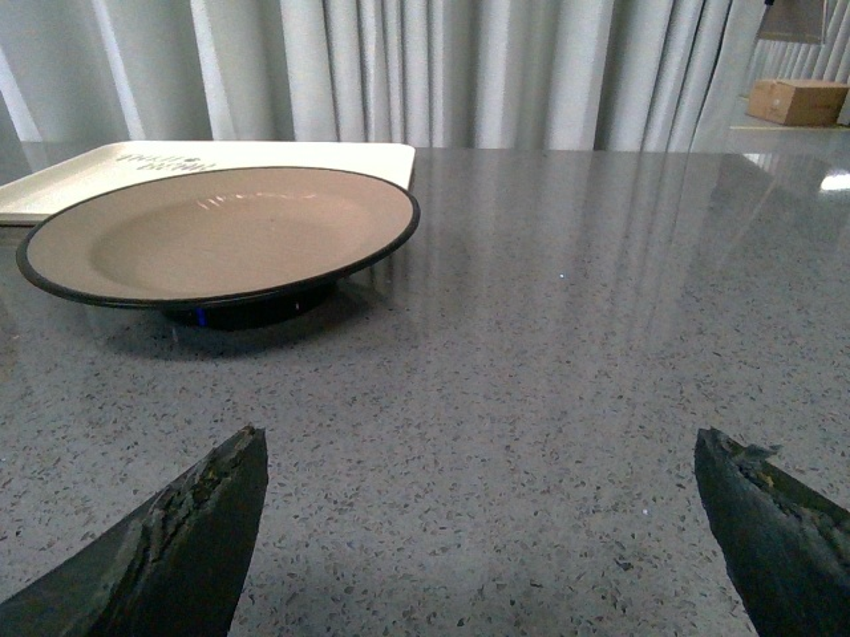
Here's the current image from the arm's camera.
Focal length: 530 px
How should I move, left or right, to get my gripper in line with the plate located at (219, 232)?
Left.
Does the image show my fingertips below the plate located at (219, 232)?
Yes.
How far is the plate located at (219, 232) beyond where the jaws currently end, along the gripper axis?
Approximately 29.0 centimeters.
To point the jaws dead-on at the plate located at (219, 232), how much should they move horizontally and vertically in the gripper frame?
15.9 centimeters to the left and 6.5 centimeters down.
